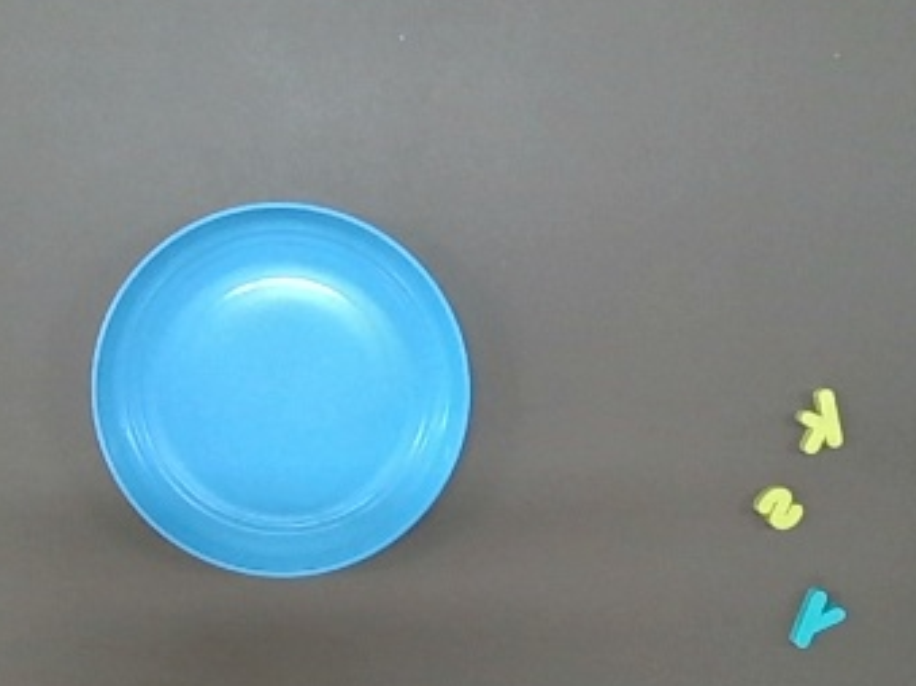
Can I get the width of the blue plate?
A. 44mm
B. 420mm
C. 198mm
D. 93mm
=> C
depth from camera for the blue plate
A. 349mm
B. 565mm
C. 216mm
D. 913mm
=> B
